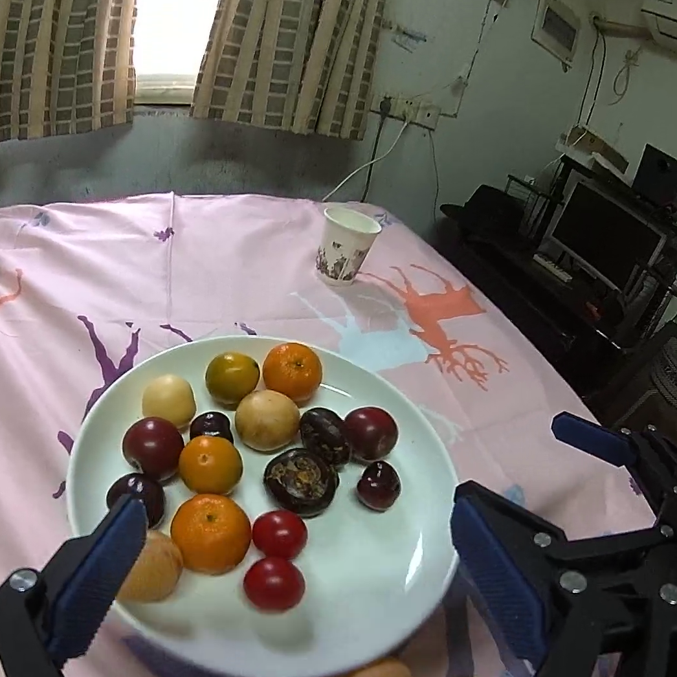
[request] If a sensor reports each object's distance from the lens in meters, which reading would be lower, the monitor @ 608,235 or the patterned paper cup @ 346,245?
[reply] the patterned paper cup
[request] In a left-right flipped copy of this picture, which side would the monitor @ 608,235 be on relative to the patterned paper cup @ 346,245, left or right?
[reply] left
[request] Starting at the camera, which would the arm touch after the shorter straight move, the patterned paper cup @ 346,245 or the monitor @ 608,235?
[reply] the patterned paper cup
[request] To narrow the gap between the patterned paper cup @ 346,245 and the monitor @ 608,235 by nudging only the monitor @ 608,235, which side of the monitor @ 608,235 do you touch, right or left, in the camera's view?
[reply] right
